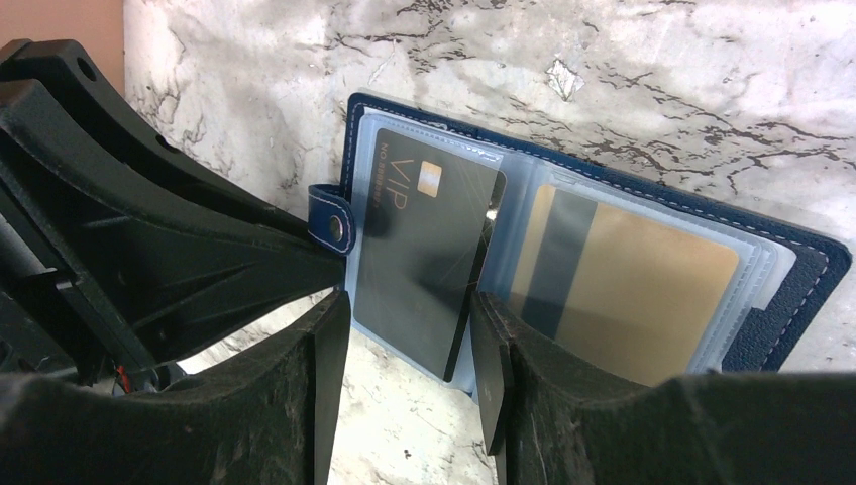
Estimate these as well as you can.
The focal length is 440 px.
Would the card holder located at (672, 283) sit on the right once the photo is rotated through 180 degrees?
A. no
B. yes

A. no

Suppose a robot must pull the card holder located at (672, 283), not push it, so it lines up with the image centre. Which side of the card holder located at (672, 283) should the gripper hold, left or right?
A. left
B. right

A. left

